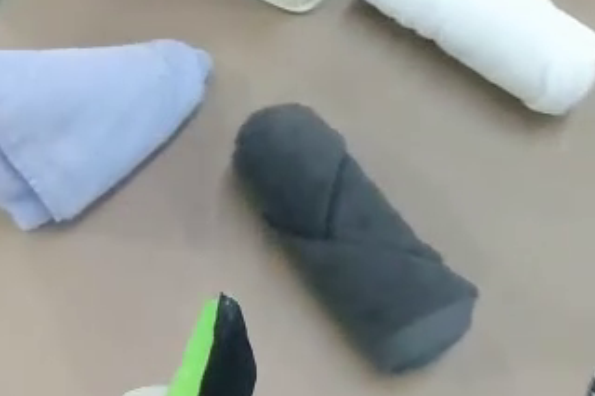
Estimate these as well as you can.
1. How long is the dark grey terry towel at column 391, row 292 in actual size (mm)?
207 millimeters
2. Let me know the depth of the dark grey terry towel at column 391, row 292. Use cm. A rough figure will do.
42 centimeters
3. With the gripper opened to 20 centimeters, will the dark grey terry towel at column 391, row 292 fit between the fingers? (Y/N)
Y
